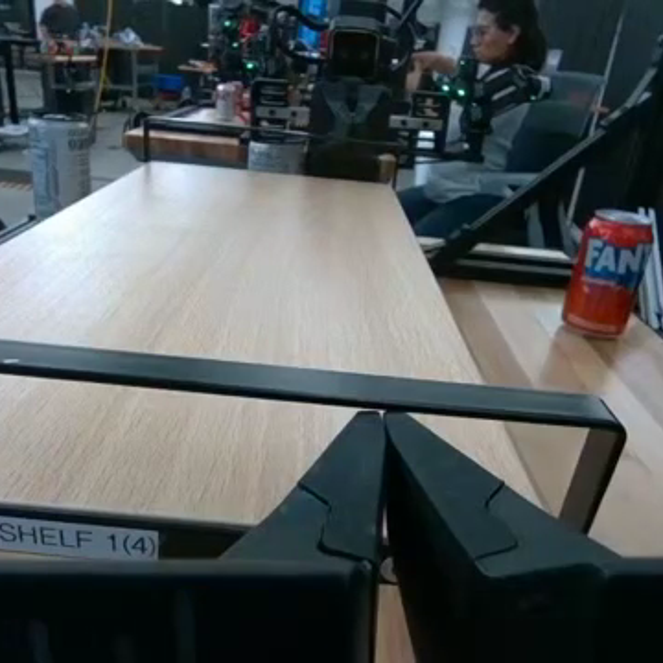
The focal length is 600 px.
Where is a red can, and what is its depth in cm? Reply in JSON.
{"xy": [616, 238], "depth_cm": 57.8}
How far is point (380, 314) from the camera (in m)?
0.236
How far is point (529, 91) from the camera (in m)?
1.643
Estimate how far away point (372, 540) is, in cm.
6.2
